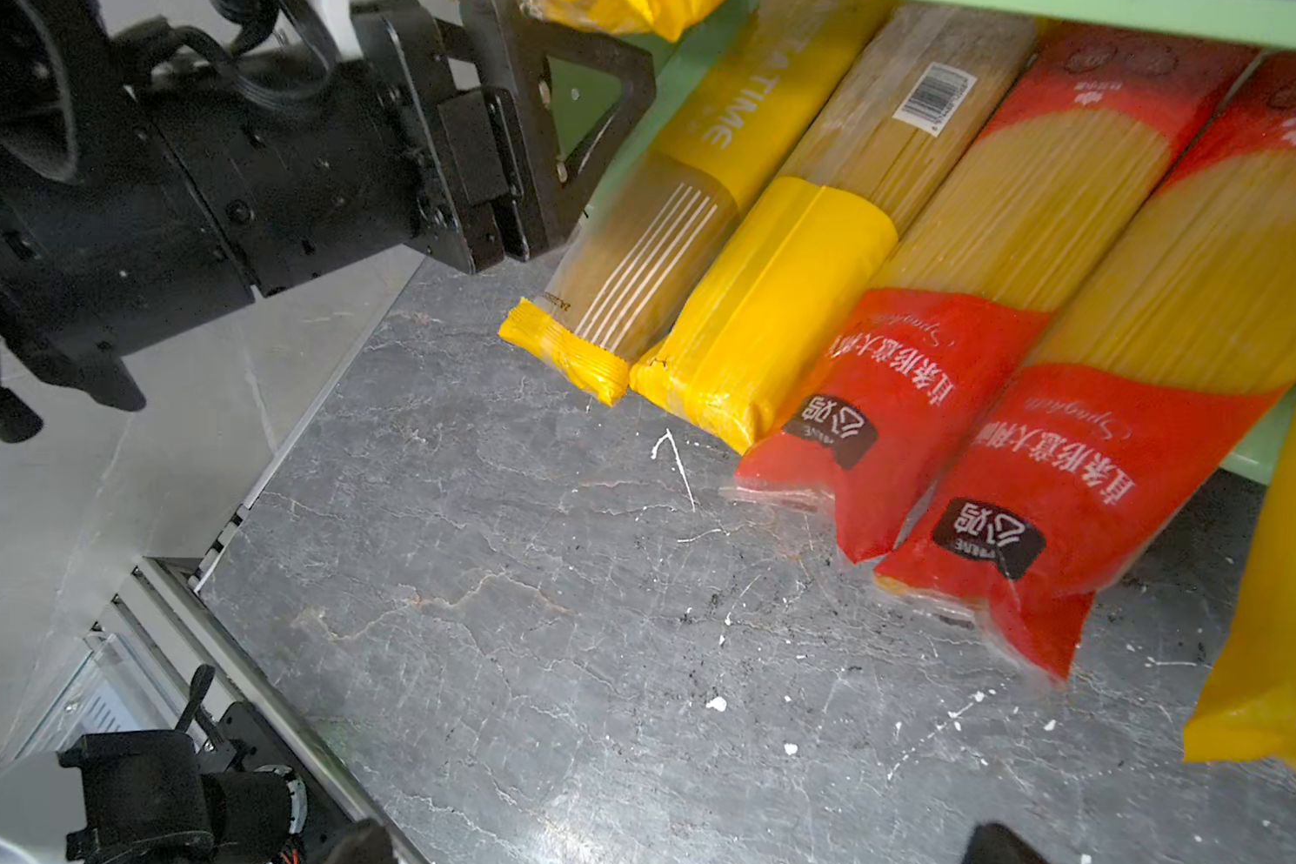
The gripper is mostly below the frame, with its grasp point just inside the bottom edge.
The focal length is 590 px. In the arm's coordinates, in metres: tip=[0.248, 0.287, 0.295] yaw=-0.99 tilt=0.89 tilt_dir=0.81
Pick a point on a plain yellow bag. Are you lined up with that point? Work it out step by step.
Plain yellow bag: pixel (777, 290)
Where the gripper would land, going straight down: (818, 798)
Error right in the picture ≈ 0.008 m, after correcting for the viewing angle (in raw pixels, the point is left of the landing spot)
Error up in the picture ≈ 0.208 m
Picture right, in the arm's axes = (cos(yaw), sin(yaw)) = (cos(-0.99), sin(-0.99)) = (0.549, -0.836)
Picture up, in the arm's axes = (-sin(yaw), cos(yaw)) = (0.836, 0.549)
Move = error right × picture right + error up × picture up = 0.008 × (0.549, -0.836) + 0.208 × (0.836, 0.549) = (0.178, 0.108) m
Goal = tip + move = (0.248, 0.287) + (0.178, 0.108) = (0.426, 0.395) m
Distance to move = √(0.178² + 0.108²) = 0.208 m
Lined up (within 0.02 m)? 0.208 ≥ 0.02, so no
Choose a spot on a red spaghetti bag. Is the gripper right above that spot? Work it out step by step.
Red spaghetti bag: pixel (877, 425)
Where the gripper would land, going straight down: (818, 798)
Error right in the picture ≈ 0.044 m
Error up in the picture ≈ 0.129 m
Picture right, in the arm's axes = (cos(yaw), sin(yaw)) = (cos(-0.99), sin(-0.99)) = (0.549, -0.836)
Picture up, in the arm's axes = (-sin(yaw), cos(yaw)) = (0.836, 0.549)
Move = error right × picture right + error up × picture up = 0.044 × (0.549, -0.836) + 0.129 × (0.836, 0.549) = (0.132, 0.034) m
Goal = tip + move = (0.248, 0.287) + (0.132, 0.034) = (0.380, 0.321) m
Distance to move = √(0.132² + 0.034²) = 0.136 m
Lined up (within 0.02 m)? 0.136 ≥ 0.02, so no
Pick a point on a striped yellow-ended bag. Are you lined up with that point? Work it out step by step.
Striped yellow-ended bag: pixel (642, 253)
Where the gripper would land, going straight down: (818, 798)
Error right in the picture ≈ -0.060 m
Error up in the picture ≈ 0.245 m
Picture right, in the arm's axes = (cos(yaw), sin(yaw)) = (cos(-0.99), sin(-0.99)) = (0.549, -0.836)
Picture up, in the arm's axes = (-sin(yaw), cos(yaw)) = (0.836, 0.549)
Move = error right × picture right + error up × picture up = -0.060 × (0.549, -0.836) + 0.245 × (0.836, 0.549) = (0.172, 0.185) m
Goal = tip + move = (0.248, 0.287) + (0.172, 0.185) = (0.420, 0.472) m
Distance to move = √(0.172² + 0.185²) = 0.253 m
Lined up (within 0.02 m)? 0.253 ≥ 0.02, so no
